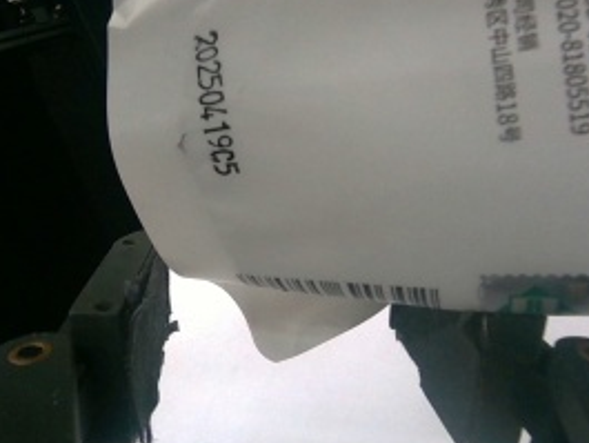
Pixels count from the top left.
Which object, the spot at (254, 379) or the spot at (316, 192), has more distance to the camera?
It would be the spot at (254, 379).

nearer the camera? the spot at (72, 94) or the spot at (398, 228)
The spot at (398, 228), it seems.

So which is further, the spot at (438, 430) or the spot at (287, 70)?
the spot at (438, 430)

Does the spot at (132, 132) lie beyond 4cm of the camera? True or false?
True.

